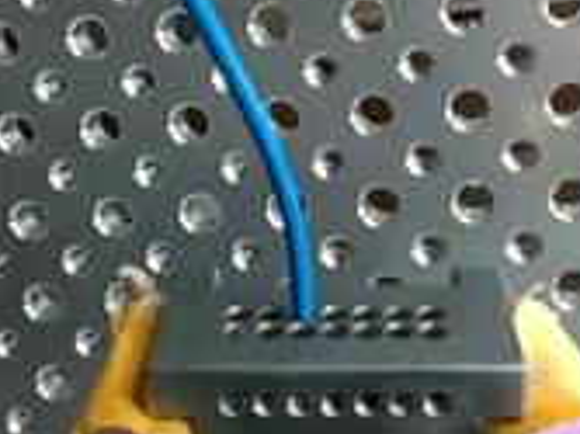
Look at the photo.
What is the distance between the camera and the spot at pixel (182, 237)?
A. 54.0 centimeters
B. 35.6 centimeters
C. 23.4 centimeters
C. 23.4 centimeters
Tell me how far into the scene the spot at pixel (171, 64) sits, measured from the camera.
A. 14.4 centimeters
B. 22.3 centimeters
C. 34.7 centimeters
B. 22.3 centimeters
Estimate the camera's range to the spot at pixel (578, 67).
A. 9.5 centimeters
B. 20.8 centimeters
B. 20.8 centimeters
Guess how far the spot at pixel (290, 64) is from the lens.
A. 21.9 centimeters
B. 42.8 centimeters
A. 21.9 centimeters
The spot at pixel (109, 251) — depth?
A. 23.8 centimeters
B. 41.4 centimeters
A. 23.8 centimeters
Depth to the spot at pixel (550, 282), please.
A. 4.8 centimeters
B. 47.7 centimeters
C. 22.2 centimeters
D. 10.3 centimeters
C. 22.2 centimeters
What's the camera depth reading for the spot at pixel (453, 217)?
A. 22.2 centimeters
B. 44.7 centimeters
A. 22.2 centimeters
